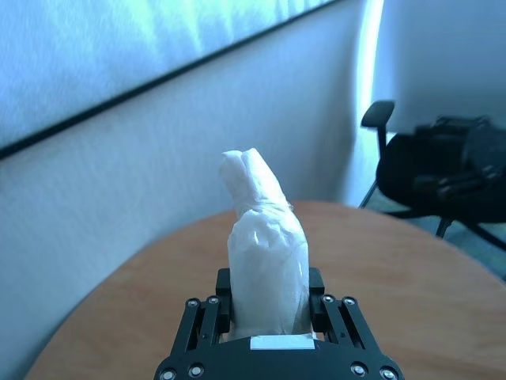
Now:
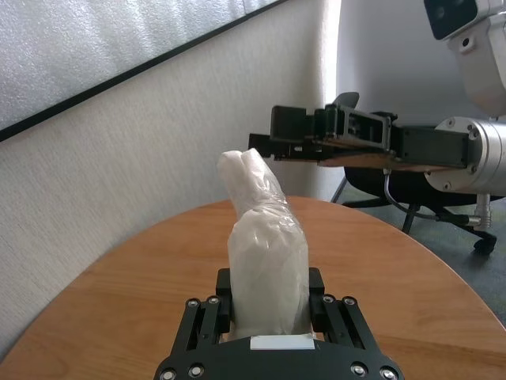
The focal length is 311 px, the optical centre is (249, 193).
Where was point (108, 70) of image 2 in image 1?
[159, 68]
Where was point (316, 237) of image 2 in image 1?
[360, 246]
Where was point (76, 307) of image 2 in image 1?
[114, 300]
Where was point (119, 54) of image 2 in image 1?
[171, 52]
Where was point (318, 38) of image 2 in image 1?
[356, 45]
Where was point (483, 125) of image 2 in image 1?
out of view
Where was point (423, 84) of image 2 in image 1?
[464, 95]
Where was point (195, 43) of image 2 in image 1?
[241, 45]
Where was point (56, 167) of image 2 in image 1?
[104, 160]
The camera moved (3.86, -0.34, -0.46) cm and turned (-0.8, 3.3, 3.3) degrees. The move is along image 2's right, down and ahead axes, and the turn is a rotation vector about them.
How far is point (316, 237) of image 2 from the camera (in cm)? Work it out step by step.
In image 1: (360, 246)
Lens distortion: small
With the camera's turn undone = (360, 246) rotated by (0.8, -3.3, -3.3) degrees = (343, 235)
Disparity in x = 343 − 316 = 27 px
Pixels from centre = 343 − 249 = 94 px
Depth = (focal length × move right − pixels from centre × move ahead) / disparity = (311 × 3.86 − 94 × (-0.46)) / 27 = (1200.46 − (-43.24)) / 27 = 1243.7 / 27 = 46.1 cm
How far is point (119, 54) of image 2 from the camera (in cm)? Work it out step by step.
In image 1: (171, 52)
Lens distortion: small
With the camera's turn undone = (171, 52) rotated by (0.8, -3.3, -3.3) degrees = (143, 50)
Disparity in x = 143 − 119 = 24 px
Pixels from centre = 143 − 249 = -106 px
Depth = (focal length × move right − pixels from centre × move ahead) / disparity = (311 × 3.86 − (-106) × (-0.46)) / 24 = (1200.46 − 48.76) / 24 = 1151.7 / 24 = 48.0 cm
